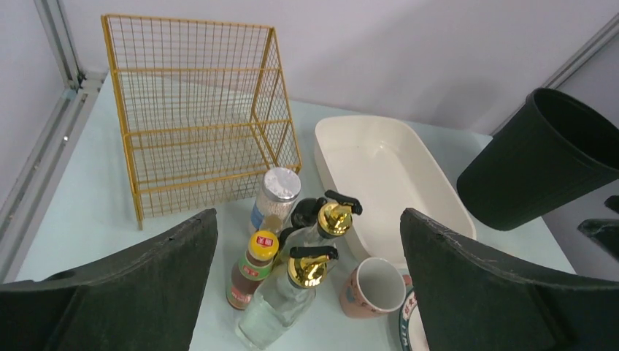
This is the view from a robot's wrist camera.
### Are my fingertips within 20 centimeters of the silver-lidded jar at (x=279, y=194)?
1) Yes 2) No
2

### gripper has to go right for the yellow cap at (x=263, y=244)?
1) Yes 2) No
2

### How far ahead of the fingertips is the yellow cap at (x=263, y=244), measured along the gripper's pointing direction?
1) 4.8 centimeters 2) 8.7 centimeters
2

